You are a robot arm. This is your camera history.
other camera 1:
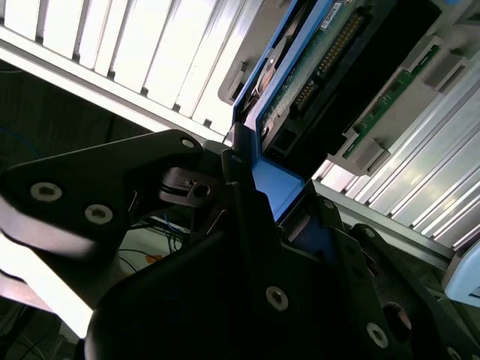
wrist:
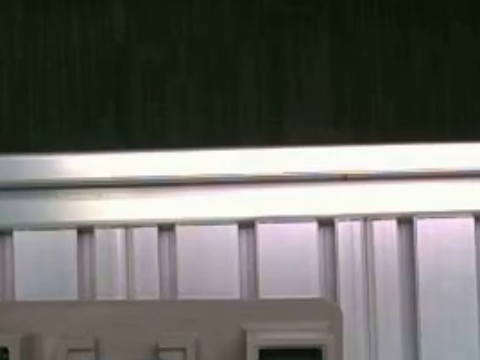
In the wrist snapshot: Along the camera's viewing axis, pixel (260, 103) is 46.6 inches out.
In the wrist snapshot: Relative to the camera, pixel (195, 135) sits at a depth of 46.5 inches.
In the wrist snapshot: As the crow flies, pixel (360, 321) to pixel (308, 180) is 3.0 inches.
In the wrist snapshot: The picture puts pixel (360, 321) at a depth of 13.6 inches.
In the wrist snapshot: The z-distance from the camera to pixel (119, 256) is 13.7 inches.
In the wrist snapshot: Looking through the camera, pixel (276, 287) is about 13.7 inches away.
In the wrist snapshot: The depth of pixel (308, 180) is 14.0 inches.
